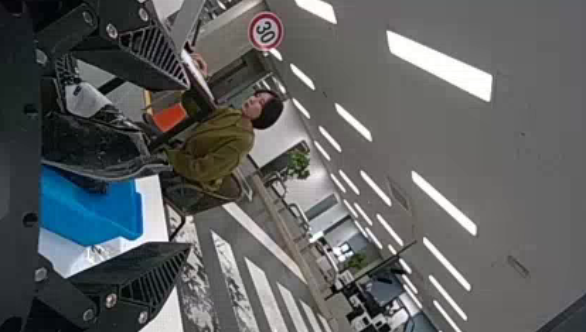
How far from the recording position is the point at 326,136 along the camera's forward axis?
7.953 m

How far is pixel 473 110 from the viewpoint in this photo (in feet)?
9.369

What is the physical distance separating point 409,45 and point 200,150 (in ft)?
7.970

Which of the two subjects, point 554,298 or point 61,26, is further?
point 554,298

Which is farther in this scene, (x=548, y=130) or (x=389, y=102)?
(x=389, y=102)

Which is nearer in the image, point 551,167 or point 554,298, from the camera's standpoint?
point 551,167

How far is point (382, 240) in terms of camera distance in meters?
8.078

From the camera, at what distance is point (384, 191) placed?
6880 millimetres

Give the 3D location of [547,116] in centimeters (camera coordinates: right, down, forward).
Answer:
(184.0, -35.9, 217.4)

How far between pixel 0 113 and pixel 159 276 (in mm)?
109

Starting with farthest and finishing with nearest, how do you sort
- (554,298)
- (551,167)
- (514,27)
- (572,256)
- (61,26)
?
(554,298) > (572,256) > (551,167) > (514,27) > (61,26)

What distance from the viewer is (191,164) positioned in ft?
5.429

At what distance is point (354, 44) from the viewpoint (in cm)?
431.0

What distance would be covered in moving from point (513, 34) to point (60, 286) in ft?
8.912

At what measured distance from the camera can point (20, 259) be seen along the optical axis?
0.089 metres

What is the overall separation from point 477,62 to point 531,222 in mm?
1734

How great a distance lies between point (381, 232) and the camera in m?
8.030

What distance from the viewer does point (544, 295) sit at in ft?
11.709

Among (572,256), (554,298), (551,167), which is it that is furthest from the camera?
(554,298)

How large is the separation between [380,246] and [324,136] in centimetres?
332.5

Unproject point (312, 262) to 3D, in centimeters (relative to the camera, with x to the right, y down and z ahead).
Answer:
(45.9, 230.4, 735.8)

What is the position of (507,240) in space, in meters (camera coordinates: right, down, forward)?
(2.572, 0.901, 3.620)

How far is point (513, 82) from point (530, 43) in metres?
0.345
